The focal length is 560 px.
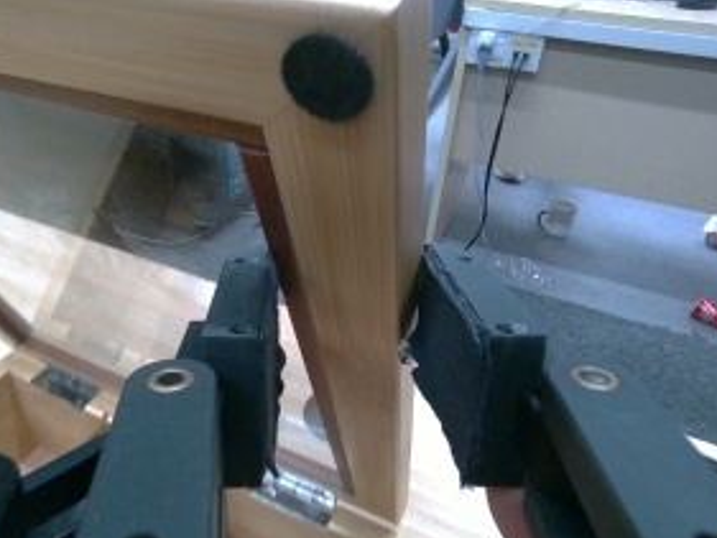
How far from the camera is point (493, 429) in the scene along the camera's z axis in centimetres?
8.1

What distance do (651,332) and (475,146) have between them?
68.3 cm

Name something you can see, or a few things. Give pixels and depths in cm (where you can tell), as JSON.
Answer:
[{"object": "wooden frame post", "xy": [345, 284]}, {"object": "metal hinge", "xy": [302, 493], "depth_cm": 24.5}]

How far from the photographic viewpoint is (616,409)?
0.069 meters

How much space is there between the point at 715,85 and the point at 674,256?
72.9 cm

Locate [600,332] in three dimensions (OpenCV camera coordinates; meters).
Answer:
(0.637, 0.168, 1.538)

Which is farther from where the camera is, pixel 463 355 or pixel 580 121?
pixel 580 121

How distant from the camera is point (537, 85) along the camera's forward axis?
4.711ft

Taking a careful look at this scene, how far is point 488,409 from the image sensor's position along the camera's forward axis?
0.079 meters

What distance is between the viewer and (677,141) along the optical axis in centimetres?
138.9

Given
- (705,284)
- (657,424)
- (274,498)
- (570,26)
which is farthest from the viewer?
(705,284)

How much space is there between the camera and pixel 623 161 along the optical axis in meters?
1.458

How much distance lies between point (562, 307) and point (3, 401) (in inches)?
60.52

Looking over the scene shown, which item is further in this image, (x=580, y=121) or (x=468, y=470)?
(x=580, y=121)

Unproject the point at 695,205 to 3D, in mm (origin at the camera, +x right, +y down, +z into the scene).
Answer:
(829, -159, 1452)

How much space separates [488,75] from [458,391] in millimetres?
1499

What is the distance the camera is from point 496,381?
77 millimetres

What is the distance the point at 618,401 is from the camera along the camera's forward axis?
0.070 m
